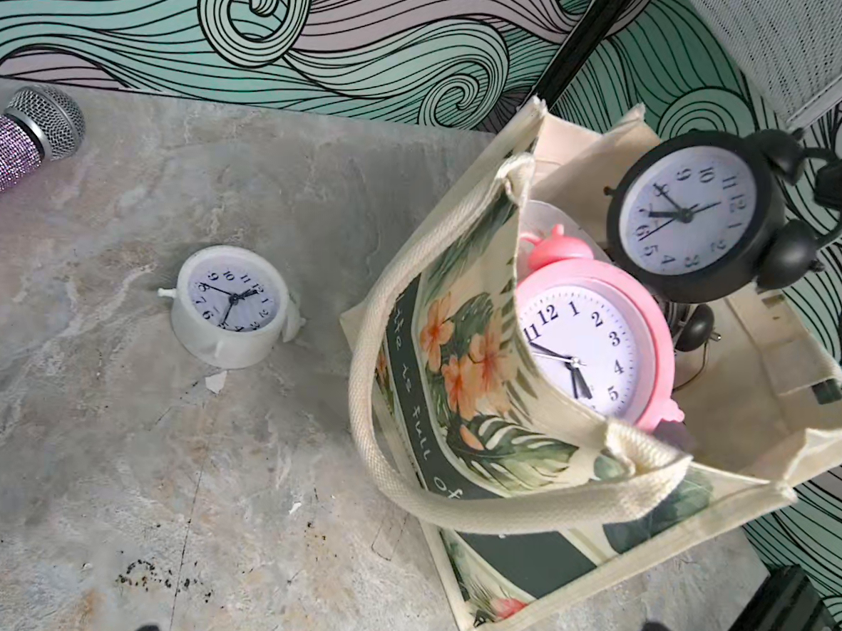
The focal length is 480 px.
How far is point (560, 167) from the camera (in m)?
0.345
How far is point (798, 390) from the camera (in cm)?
29.8
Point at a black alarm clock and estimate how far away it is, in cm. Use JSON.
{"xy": [701, 230], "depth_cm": 27.6}
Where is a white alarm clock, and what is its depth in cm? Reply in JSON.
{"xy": [235, 313], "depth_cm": 38.3}
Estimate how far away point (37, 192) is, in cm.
38.5
